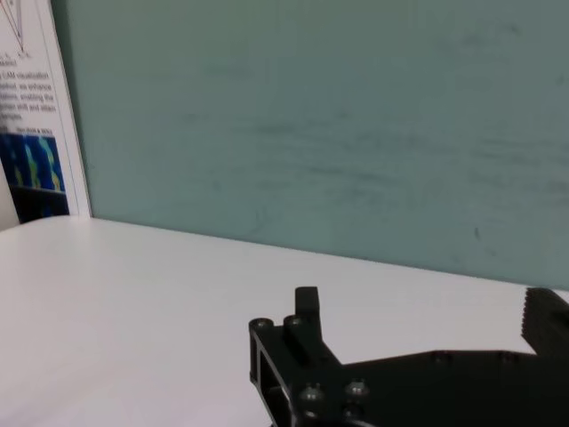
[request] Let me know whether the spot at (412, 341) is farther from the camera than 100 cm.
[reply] no
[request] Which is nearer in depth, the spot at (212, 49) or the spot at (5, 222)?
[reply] spot at (212, 49)
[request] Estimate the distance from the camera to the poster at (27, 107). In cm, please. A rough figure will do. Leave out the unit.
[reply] 79
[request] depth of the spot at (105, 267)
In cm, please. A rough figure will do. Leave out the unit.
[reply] 63
